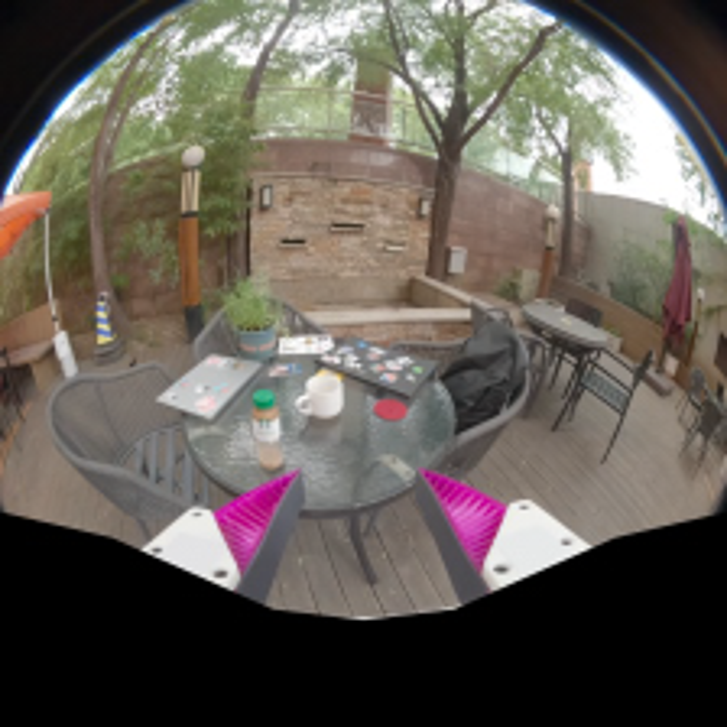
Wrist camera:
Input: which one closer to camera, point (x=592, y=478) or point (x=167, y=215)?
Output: Point (x=592, y=478)
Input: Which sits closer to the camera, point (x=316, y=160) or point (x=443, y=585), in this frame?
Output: Point (x=443, y=585)
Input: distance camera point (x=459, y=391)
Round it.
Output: About 0.9 m
